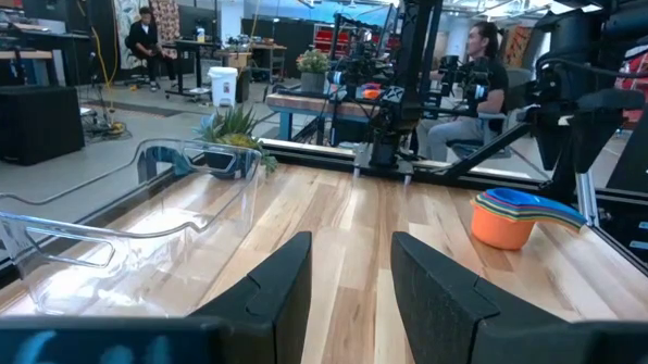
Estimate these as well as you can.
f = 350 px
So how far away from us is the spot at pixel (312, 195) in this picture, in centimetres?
Approx. 63.7 centimetres
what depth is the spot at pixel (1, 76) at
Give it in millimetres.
Approx. 2889 millimetres
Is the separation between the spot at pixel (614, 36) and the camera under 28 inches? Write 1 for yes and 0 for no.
1
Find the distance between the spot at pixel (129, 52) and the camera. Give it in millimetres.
Approx. 4167 millimetres
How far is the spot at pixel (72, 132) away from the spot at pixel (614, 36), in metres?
Approx. 3.575 metres
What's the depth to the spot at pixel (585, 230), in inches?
Approx. 23.3 inches
